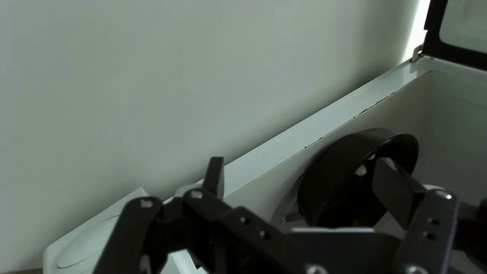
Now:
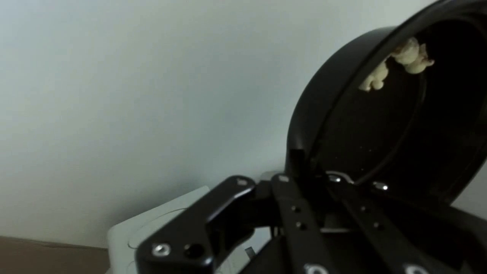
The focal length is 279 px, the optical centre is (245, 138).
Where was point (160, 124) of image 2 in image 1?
[59, 136]
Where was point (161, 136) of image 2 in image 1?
[66, 147]
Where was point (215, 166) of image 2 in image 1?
[148, 164]
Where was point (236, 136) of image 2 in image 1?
[160, 128]
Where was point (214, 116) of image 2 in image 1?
[122, 114]
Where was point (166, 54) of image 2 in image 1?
[28, 60]
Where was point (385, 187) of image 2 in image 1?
on the gripper
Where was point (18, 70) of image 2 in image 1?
out of view
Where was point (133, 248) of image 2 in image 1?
[61, 268]
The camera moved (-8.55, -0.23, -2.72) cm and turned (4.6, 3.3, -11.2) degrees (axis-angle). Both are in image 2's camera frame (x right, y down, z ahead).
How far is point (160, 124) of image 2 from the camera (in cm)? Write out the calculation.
Same point in image 1: (59, 136)
Lens distortion: small
With the camera's turn undone = (59, 136) rotated by (-4.6, -3.3, 11.2) degrees = (37, 120)
Disparity in x = 37 − 160 = -123 px
Pixels from centre = 37 − 245 = -208 px
Depth = (focal length × move right − pixels from centre × move ahead) / disparity = (279 × (-8.55) − (-208) × (-2.72)) / (-123) = (-2385.45 − 565.76) / (-123) = -2951.21 / (-123) = 24.0 cm
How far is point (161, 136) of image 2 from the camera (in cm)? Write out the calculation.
Same point in image 1: (66, 147)
Lens distortion: small
With the camera's turn undone = (66, 147) rotated by (-4.6, -3.3, 11.2) degrees = (42, 132)
Disparity in x = 42 − 161 = -119 px
Pixels from centre = 42 − 245 = -203 px
Depth = (focal length × move right − pixels from centre × move ahead) / disparity = (279 × (-8.55) − (-203) × (-2.72)) / (-119) = (-2385.45 − 552.16) / (-119) = -2937.61 / (-119) = 24.7 cm
